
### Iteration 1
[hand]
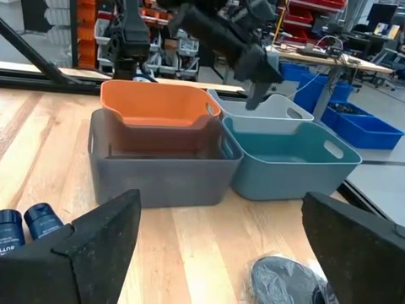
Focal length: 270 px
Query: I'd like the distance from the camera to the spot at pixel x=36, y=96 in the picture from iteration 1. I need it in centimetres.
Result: Approx. 57.0 centimeters
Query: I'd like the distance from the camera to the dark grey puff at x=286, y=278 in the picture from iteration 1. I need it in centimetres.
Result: Approx. 28.6 centimeters

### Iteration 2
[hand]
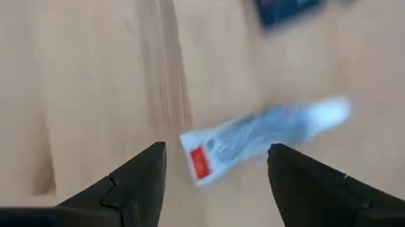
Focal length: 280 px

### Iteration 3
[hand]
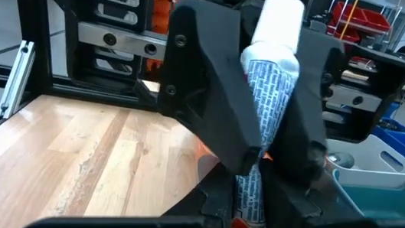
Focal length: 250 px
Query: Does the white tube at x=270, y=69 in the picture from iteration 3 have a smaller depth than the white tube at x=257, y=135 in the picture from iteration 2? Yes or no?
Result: Yes
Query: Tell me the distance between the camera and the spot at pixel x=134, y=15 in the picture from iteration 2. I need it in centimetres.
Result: Approx. 17.7 centimeters

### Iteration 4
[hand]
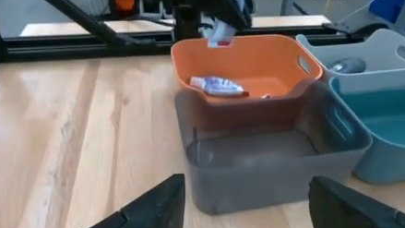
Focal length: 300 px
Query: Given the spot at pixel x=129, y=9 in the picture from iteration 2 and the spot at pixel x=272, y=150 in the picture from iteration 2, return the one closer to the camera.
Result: The spot at pixel x=272, y=150 in the picture from iteration 2

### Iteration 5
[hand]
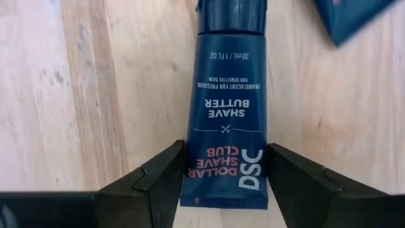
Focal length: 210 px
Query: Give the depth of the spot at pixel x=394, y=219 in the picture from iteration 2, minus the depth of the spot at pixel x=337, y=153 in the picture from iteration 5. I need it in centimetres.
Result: -6.1 centimeters
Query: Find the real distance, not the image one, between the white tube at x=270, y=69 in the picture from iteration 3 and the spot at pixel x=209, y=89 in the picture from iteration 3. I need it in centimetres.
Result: Approx. 2.3 centimeters
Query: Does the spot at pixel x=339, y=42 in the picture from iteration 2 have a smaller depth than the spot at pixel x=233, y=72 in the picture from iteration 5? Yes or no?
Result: No
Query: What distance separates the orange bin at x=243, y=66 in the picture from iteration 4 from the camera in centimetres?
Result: Approx. 51.6 centimeters
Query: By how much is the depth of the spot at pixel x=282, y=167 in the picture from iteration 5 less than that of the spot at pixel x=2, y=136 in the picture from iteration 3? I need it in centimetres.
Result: 31.5 centimeters
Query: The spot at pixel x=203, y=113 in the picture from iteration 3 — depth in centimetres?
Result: Approx. 10.3 centimeters
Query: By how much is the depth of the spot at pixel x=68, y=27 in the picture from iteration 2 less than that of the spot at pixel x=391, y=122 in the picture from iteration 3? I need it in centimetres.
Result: 268.8 centimeters
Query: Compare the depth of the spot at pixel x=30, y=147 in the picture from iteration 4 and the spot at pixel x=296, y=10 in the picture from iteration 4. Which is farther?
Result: The spot at pixel x=296, y=10 in the picture from iteration 4
